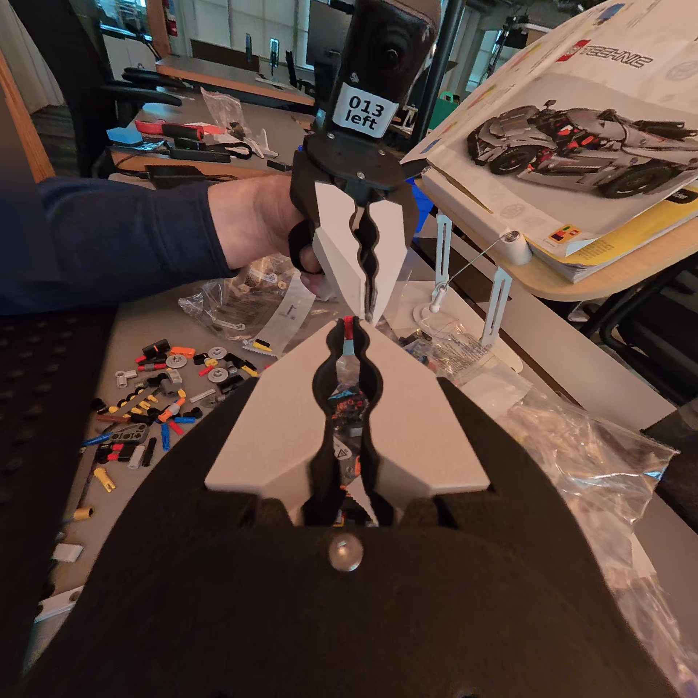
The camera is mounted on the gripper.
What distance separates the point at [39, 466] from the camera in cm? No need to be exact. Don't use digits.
Twenty centimetres
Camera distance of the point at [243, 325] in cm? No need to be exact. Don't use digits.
Thirty-six centimetres
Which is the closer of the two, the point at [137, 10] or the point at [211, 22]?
The point at [137, 10]
